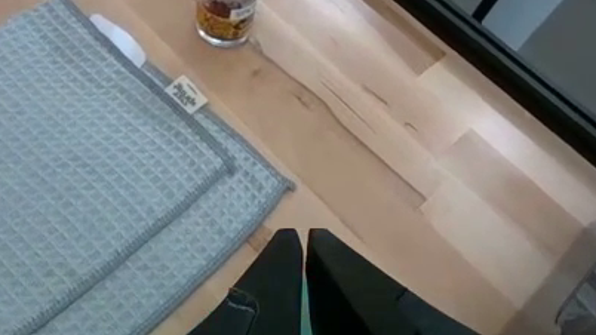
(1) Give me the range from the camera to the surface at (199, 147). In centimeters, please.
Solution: It's 29.6 centimeters away.
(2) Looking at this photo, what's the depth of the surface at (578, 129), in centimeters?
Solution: Roughly 36.4 centimeters.
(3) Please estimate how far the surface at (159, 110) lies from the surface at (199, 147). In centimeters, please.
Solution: That's roughly 3.5 centimeters.
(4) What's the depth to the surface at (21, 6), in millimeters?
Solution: The camera is 324 millimeters from the surface at (21, 6).
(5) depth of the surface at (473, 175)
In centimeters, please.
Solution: Somewhere near 33.9 centimeters.
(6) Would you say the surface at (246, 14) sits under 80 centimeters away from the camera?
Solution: Yes.
